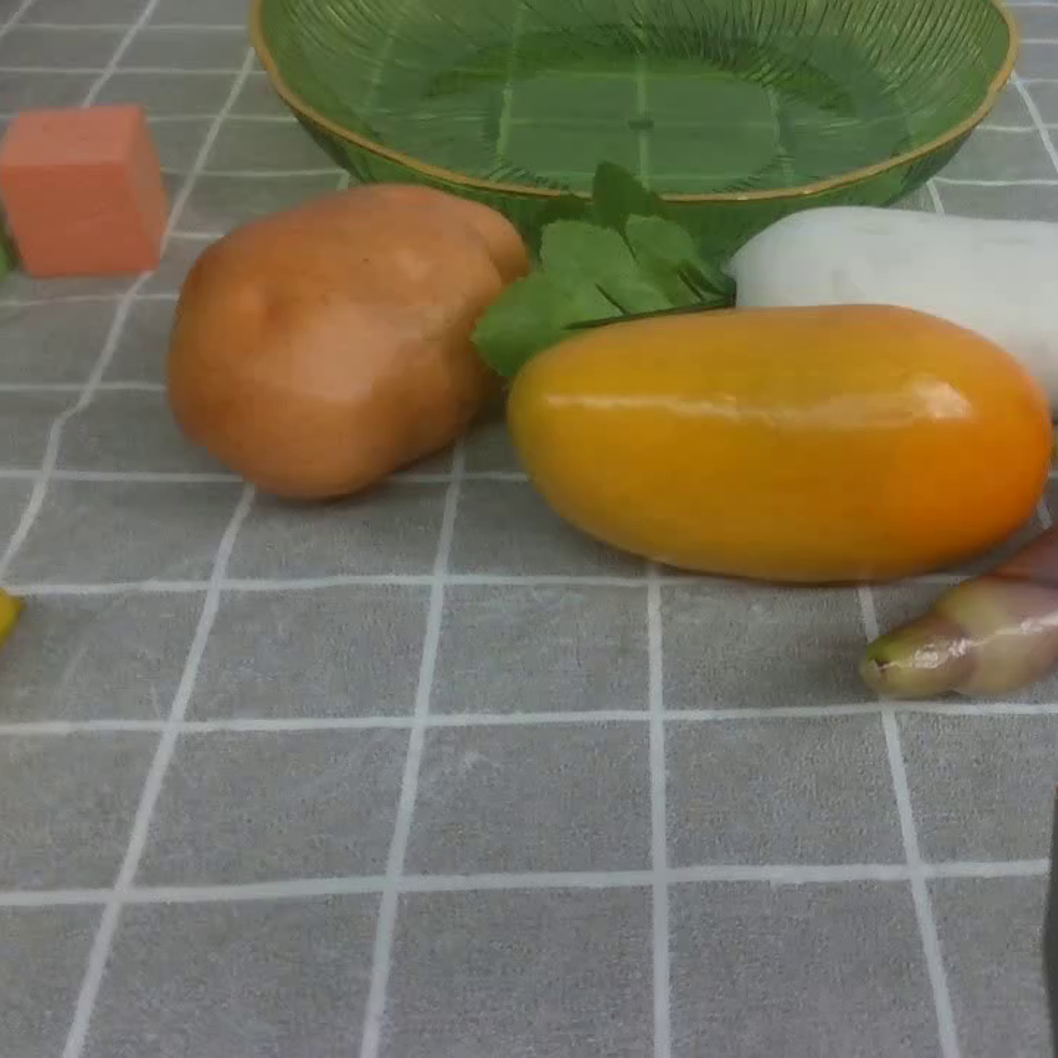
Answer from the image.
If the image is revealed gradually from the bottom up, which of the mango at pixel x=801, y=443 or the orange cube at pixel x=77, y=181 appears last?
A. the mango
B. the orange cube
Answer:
B. the orange cube
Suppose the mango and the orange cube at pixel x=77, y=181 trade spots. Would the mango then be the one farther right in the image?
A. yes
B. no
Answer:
B. no
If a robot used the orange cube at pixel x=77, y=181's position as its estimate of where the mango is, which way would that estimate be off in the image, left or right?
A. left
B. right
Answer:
A. left
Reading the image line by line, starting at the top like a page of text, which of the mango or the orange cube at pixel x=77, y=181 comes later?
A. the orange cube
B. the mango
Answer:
B. the mango
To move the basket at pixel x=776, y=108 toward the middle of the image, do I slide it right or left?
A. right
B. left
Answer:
B. left
